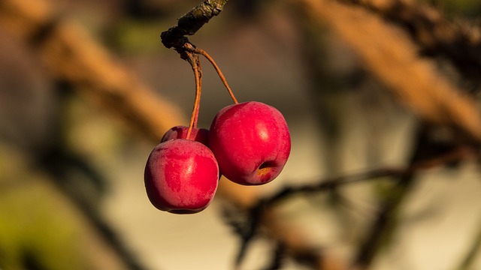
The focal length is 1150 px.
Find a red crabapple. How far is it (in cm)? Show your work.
Pixel: (250, 142)
Edge pixels: (234, 104), (266, 182)
Span in the image = sqrt((266 - 234)^2 + (182 - 104)^2) = 84 px
Physical span: about 2.2 cm
Distance = focal length * physical span / span in the image = 1150 * 2.2 / 84 = 30.1 cm
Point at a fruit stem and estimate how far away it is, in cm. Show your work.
Pixel: (198, 91)
Edge pixels: (189, 139), (196, 55)
Span in the image = sqrt((196 - 189)^2 + (139 - 55)^2) = 84 px
Physical span: about 2.0 cm
Distance = focal length * physical span / span in the image = 1150 * 2.0 / 84 = 27.4 cm
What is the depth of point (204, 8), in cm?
25.9
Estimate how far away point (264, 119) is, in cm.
29.6
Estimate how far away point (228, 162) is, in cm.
29.4
